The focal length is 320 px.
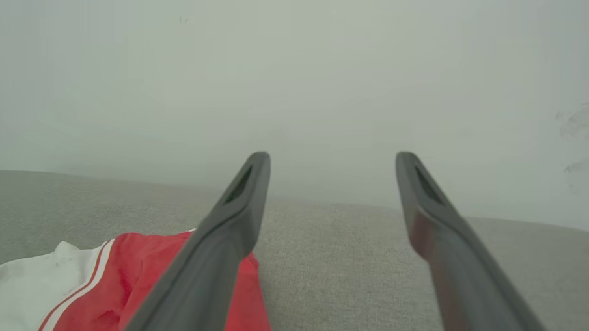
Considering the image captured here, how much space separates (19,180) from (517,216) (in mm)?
895

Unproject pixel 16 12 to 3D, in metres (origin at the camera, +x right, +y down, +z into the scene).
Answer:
(-0.585, -0.322, 0.687)

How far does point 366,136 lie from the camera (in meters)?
0.60

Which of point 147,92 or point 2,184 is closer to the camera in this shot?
point 2,184

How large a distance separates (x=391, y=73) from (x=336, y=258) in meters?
0.35

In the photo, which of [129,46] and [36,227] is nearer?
[36,227]

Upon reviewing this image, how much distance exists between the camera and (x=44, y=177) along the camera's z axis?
0.57m

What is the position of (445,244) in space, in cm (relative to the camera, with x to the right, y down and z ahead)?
(3.5, 1.9, 7.2)

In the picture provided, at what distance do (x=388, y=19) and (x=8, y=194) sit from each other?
0.65 metres

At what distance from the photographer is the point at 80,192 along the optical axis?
0.51m

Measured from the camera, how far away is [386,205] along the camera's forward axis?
649 millimetres

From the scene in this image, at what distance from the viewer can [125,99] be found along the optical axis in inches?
27.65

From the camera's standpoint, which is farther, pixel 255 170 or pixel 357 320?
pixel 357 320

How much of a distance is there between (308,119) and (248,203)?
0.54 m

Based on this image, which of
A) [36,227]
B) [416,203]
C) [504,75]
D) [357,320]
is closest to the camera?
[416,203]

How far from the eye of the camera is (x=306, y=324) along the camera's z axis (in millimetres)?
275

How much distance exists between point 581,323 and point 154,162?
0.77 metres

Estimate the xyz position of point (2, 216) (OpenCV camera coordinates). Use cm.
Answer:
(-37.7, 6.6, 44.3)

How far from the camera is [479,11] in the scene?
474mm

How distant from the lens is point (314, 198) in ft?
2.24

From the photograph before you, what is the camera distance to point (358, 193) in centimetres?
65.5

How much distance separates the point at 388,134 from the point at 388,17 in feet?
0.69

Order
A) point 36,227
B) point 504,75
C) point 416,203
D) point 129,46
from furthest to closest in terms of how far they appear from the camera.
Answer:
point 129,46 → point 504,75 → point 36,227 → point 416,203
